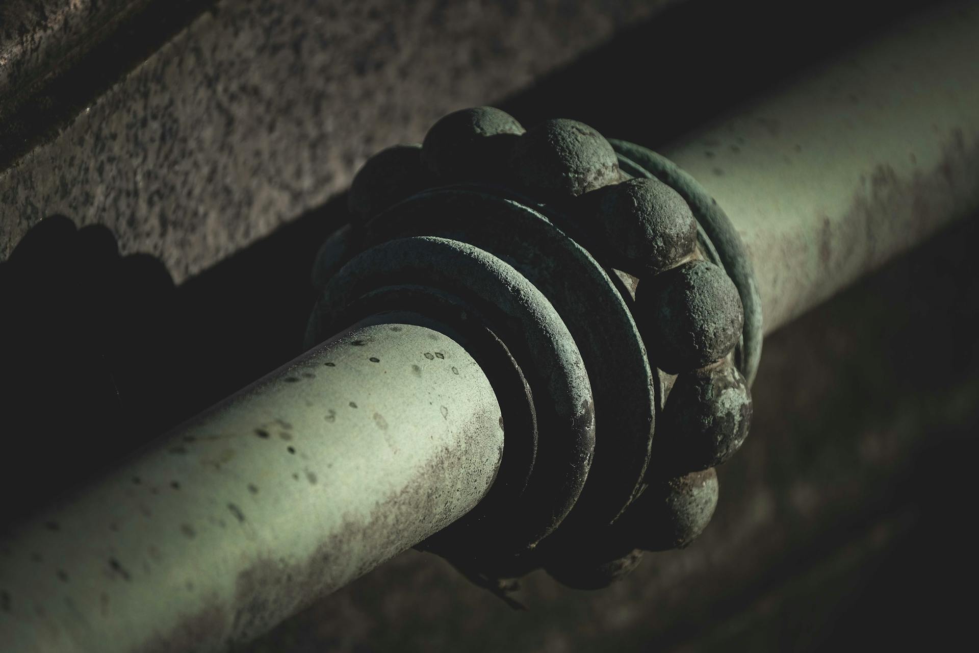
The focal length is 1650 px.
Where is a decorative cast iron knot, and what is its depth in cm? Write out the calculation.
Pixel: (562, 330)
Opposite edges: (444, 119), (679, 545)
Size in pixels = sqrt((679 - 444)**2 + (545 - 119)**2) = 487 px
Physical size ~ 12.0 cm
Distance = focal length * physical size / size in pixels = 1650 * 12.0 / 487 = 40.7 cm
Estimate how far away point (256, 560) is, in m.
0.342
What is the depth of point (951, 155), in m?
0.537
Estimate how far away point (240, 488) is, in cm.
34.3
